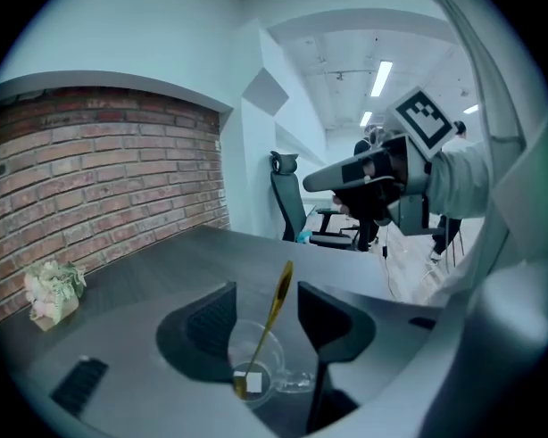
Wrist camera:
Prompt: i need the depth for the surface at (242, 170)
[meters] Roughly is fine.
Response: 0.73 m

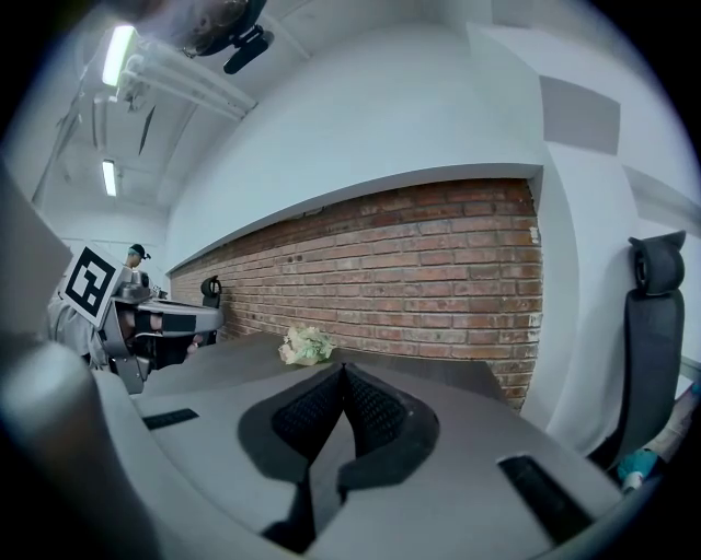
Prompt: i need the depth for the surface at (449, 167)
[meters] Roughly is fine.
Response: 0.42 m

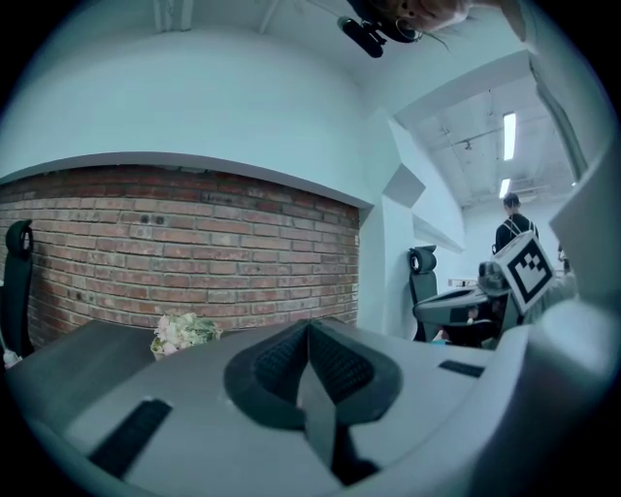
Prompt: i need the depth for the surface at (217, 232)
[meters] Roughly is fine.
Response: 0.53 m

